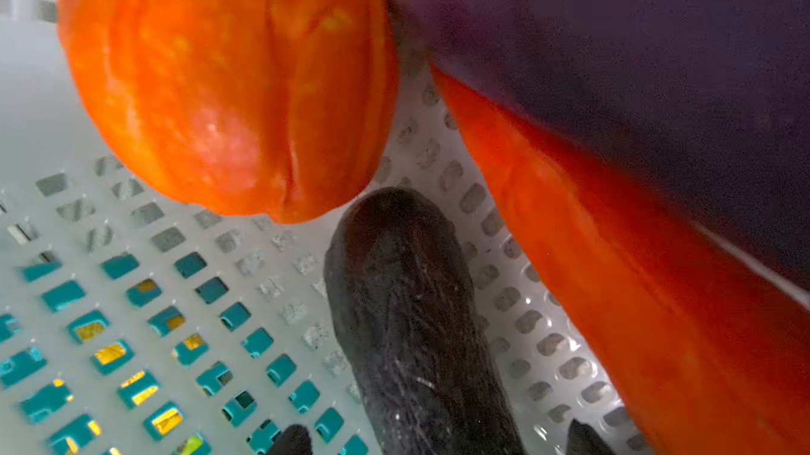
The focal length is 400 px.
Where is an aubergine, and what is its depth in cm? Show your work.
Location: (413, 345)
Endpoints: (370, 420), (498, 377)
Size in pixels = √((498 - 370)² + (420 - 377)²) = 135 px
True size ≈ 3.4 cm
Distance = focal length × true size / size in pixels = 400 × 3.4 / 135 = 10.1 cm
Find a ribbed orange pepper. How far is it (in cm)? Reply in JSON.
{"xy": [229, 44], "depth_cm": 6.9}
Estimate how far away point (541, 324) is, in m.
0.13
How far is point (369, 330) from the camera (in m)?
0.10
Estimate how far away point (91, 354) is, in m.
0.10
